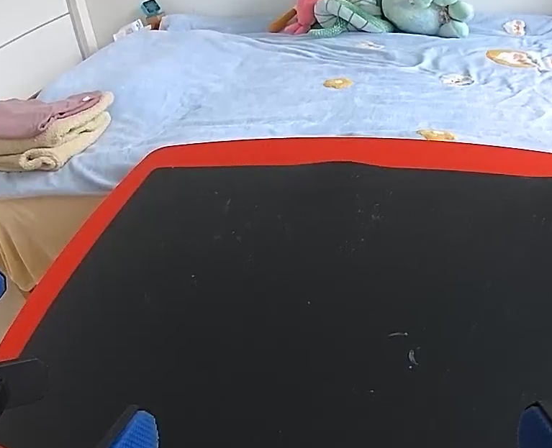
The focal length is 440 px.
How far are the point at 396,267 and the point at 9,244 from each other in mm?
1053

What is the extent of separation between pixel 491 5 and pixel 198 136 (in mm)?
1234

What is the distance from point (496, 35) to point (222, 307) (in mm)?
1339

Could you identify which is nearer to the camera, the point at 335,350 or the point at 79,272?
the point at 335,350

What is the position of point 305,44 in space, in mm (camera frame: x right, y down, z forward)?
(77, -562, 1301)

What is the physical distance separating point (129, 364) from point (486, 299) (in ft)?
1.051

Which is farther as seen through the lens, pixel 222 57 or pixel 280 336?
pixel 222 57

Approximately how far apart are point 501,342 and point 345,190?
0.263m

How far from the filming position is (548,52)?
110.7 centimetres

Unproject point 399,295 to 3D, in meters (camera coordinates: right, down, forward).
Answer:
(0.108, 0.062, 0.373)

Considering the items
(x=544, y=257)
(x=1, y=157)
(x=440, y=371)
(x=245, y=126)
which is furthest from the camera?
(x=1, y=157)

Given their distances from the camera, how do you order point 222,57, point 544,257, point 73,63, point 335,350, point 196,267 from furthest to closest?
1. point 73,63
2. point 222,57
3. point 196,267
4. point 544,257
5. point 335,350

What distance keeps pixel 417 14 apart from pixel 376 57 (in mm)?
279

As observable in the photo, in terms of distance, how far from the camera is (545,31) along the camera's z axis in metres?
1.223

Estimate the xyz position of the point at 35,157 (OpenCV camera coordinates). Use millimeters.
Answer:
(-514, -156, 843)

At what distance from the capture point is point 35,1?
1.544 m

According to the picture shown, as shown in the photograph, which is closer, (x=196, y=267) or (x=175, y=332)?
(x=175, y=332)

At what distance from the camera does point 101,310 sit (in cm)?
43.0

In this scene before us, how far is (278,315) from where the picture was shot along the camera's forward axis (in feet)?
1.250

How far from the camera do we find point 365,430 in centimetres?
27.9

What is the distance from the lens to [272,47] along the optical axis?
1.318 meters

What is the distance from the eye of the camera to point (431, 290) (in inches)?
14.66

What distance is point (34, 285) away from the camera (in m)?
1.143
